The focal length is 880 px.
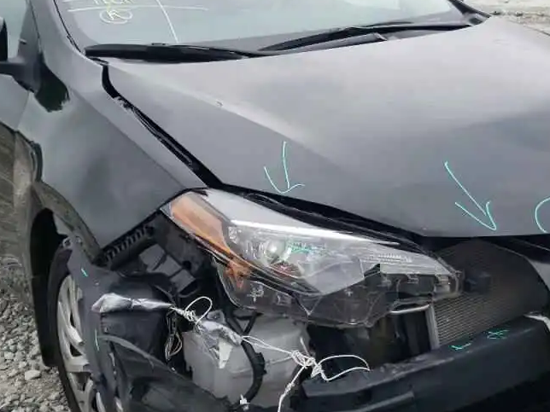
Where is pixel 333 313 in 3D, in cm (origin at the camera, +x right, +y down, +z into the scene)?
(12, 22, 179)

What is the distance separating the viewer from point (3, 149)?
281 cm

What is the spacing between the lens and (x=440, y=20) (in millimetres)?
3114

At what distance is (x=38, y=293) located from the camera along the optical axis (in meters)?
2.78

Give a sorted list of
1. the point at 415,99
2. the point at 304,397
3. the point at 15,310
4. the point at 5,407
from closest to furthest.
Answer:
the point at 304,397, the point at 415,99, the point at 5,407, the point at 15,310

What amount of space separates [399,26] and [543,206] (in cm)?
124

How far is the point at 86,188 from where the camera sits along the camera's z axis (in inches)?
87.2

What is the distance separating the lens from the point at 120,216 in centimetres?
206

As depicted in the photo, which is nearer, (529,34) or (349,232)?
(349,232)

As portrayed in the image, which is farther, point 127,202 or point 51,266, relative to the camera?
point 51,266

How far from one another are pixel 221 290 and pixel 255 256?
133 millimetres

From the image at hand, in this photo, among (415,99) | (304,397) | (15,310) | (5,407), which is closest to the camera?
(304,397)

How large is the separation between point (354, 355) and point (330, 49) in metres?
1.16

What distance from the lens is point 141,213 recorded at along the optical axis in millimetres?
2013

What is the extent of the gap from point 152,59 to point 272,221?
92 centimetres

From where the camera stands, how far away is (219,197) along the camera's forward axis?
1.91m

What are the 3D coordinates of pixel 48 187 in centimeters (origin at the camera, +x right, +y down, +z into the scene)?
(-62, -5, 242)

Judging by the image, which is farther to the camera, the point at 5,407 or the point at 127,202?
the point at 5,407

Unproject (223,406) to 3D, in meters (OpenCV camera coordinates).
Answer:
(-0.10, 0.41, 1.79)

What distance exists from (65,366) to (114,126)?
835mm

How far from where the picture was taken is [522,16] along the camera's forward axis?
44.8 ft

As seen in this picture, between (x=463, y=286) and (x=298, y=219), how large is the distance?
0.38m

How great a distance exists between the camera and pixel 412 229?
1.84 m
